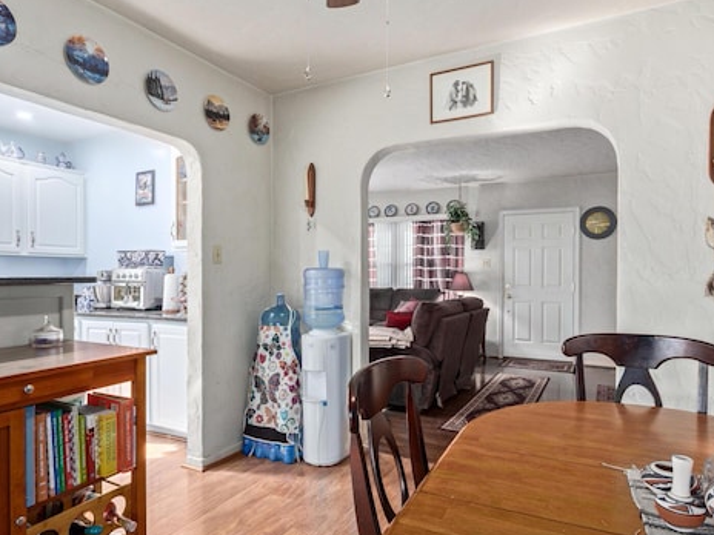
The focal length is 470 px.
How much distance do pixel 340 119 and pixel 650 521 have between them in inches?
110

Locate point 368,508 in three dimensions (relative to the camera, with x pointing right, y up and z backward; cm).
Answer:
(3, -54, -105)

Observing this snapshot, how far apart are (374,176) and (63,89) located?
4525 millimetres

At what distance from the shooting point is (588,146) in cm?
483

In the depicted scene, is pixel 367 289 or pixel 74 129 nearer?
pixel 367 289

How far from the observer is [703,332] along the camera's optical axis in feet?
7.21

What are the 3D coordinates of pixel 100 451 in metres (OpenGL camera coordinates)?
(-0.94, -0.68, -1.72)

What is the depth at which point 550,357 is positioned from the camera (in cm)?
643

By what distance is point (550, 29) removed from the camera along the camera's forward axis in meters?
2.49

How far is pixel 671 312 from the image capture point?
2.26 metres

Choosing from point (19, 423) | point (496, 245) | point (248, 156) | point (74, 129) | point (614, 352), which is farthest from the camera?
point (496, 245)

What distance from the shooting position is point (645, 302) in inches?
91.1

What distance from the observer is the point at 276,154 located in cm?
343

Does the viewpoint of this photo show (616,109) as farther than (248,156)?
No

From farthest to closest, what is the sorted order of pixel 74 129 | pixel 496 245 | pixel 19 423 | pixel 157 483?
pixel 496 245
pixel 74 129
pixel 157 483
pixel 19 423

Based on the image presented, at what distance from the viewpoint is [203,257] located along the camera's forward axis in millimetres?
2888

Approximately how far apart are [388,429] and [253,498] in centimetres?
165

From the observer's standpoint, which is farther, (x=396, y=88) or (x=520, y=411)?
(x=396, y=88)

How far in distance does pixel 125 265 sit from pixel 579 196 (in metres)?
5.54

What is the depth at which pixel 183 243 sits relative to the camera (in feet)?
13.0

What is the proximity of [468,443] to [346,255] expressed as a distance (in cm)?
198

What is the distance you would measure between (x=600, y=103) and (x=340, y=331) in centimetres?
197

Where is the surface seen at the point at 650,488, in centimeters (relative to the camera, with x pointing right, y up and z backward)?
(61, -46, -99)
